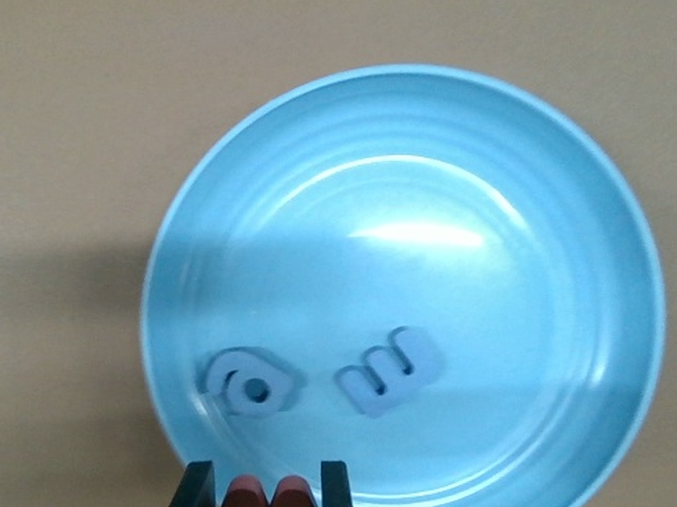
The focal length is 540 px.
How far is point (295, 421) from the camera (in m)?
0.227
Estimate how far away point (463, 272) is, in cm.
21.9
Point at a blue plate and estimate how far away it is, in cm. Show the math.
Location: (386, 207)
Edge pixels: (158, 235), (659, 365)
Size in the image = √((659 - 158)² + (365 - 235)²) = 518 px
Physical size ≈ 19.4 cm
Distance = focal length · physical size / size in the image = 540 · 19.4 / 518 = 20.2 cm
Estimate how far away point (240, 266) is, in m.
0.220
